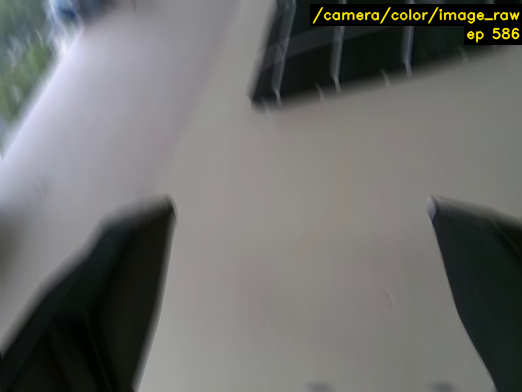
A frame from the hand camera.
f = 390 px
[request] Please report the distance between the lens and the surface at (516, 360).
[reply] 6.9 centimetres
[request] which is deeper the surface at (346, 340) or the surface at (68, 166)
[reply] the surface at (68, 166)
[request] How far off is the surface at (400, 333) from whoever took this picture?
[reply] 13.1 centimetres
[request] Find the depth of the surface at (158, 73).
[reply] 33.4 centimetres
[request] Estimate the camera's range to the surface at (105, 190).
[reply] 29.8 centimetres
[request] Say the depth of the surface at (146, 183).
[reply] 27.0 centimetres
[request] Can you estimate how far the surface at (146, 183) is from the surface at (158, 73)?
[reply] 11.6 centimetres
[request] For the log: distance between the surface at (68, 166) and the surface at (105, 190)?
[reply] 9.0 centimetres
